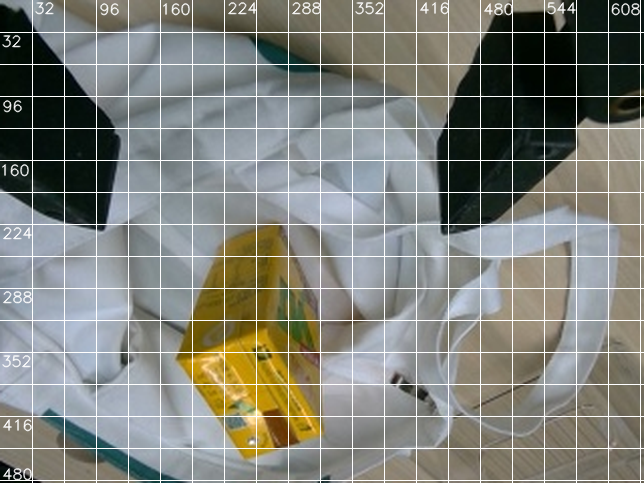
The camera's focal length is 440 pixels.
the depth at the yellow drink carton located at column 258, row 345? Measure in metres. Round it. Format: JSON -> {"result_m": 0.17}
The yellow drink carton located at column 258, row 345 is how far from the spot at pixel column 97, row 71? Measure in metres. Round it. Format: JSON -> {"result_m": 0.14}
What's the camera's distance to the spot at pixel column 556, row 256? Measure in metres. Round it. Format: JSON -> {"result_m": 0.27}
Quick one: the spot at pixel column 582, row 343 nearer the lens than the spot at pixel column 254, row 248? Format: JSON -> {"result": false}
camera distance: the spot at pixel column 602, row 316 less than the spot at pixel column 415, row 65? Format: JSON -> {"result": false}
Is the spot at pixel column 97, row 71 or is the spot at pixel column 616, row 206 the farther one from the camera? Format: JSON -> {"result": "spot at pixel column 616, row 206"}
